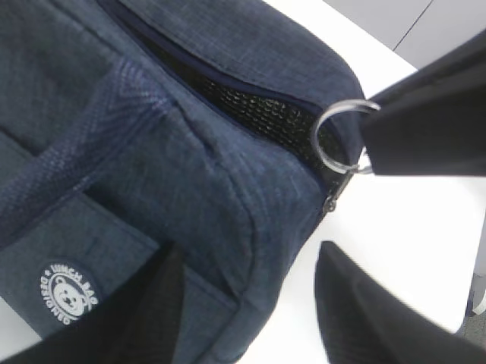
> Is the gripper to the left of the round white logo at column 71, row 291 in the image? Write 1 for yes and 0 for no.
0
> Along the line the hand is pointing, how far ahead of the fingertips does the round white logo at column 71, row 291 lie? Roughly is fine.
It's 4cm.
